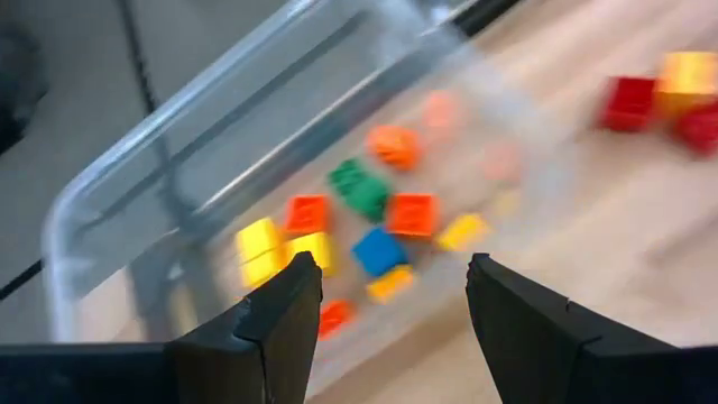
Depth aside, aligning with the small red cube located at (626, 116) needs a move of 17.2 centimetres to the right and 2.9 centimetres up.
Depth aside, aligning with the small yellow cube located at (687, 83) needs a move of 20.0 centimetres to the right and 5.0 centimetres up.
Along the tool axis, the small red cube located at (626, 116) sits beyond the tool tip by 15.9 centimetres.
Measured along the approach axis, the fingertips are short of the small yellow block located at (469, 228) by 13.4 centimetres.
Measured sideways from the fingers, the position of the small yellow block located at (469, 228) is 6.3 centimetres to the right.
The gripper's remaining advance to be level with the small yellow cube located at (687, 83) is 15.0 centimetres.
